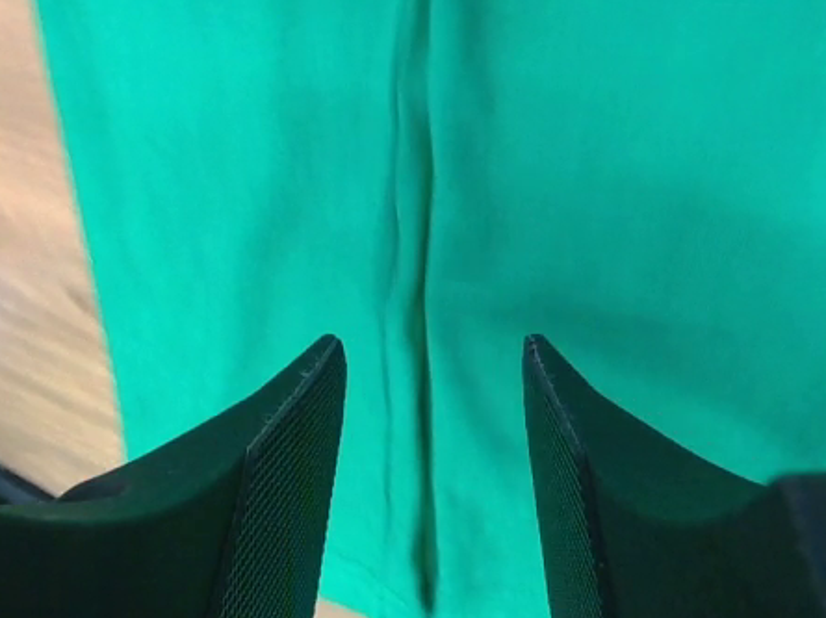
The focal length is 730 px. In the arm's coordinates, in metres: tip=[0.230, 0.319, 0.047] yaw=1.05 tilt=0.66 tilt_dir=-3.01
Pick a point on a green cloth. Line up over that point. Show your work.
Green cloth: pixel (431, 84)
Going straight down, the gripper lands at: (491, 293)
Gap right in the picture ≈ -0.014 m
Gap up in the picture ≈ 0.049 m
Picture right, in the arm's axes = (cos(yaw), sin(yaw)) = (cos(1.05), sin(1.05)) = (0.498, 0.867)
Picture up, in the arm's axes = (-sin(yaw), cos(yaw)) = (-0.867, 0.498)
Move = gap right · picture right + gap up · picture up = -0.014 · (0.498, 0.867) + 0.049 · (-0.867, 0.498) = (-0.049, 0.012) m
Target = tip + move = (0.230, 0.319) + (-0.049, 0.012) = (0.181, 0.331) m
Distance to move = √((-0.049)² + 0.012²) = 0.050 m
Already lined up (within 0.02 m)? 0.050 ≥ 0.02, so no
